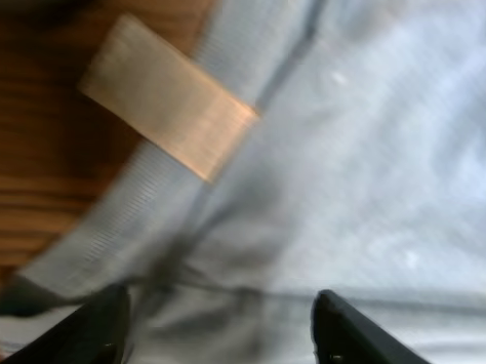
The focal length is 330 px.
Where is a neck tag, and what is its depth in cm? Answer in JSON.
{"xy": [169, 96], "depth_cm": 10.5}
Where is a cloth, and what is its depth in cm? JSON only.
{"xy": [387, 153], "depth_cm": 12.4}
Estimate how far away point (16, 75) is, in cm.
9.6
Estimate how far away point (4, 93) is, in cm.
9.7
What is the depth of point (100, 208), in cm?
11.2
